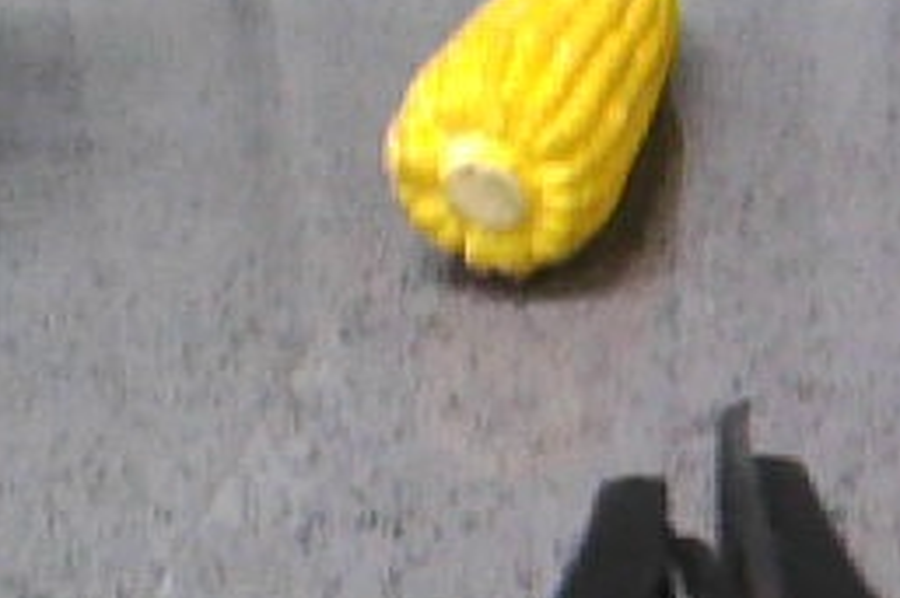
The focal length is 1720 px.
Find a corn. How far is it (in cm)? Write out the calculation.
Position in the image: (520, 131)
Opposite edges: (444, 47), (638, 144)
Size in the image = sqrt((638 - 444)**2 + (144 - 47)**2) = 217 px
Physical size ~ 4.9 cm
Depth = focal length * physical size / size in the image = 1720 * 4.9 / 217 = 38.8 cm
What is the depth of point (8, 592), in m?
0.284
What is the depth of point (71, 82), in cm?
50.8
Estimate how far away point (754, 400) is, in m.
0.330
